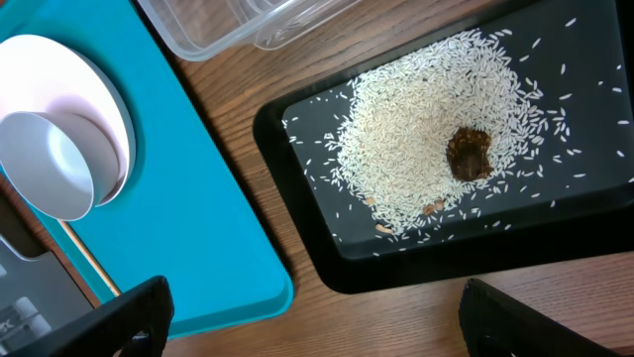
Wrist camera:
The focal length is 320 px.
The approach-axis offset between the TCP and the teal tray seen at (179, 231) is 9.7 in.
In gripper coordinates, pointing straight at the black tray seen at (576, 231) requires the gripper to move down.
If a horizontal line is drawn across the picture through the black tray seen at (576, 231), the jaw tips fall below it.
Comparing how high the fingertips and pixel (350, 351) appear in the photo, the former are higher.
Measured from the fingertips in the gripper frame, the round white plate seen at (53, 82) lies 11.1 in left, 0.8 in up and 11.0 in forward.
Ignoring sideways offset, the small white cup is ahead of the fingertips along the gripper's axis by 11.0 in.
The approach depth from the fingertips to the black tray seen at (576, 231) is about 5.6 in.
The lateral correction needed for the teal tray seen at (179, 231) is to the left.
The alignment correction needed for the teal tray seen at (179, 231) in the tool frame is 6.3 in left and 5.7 in down.
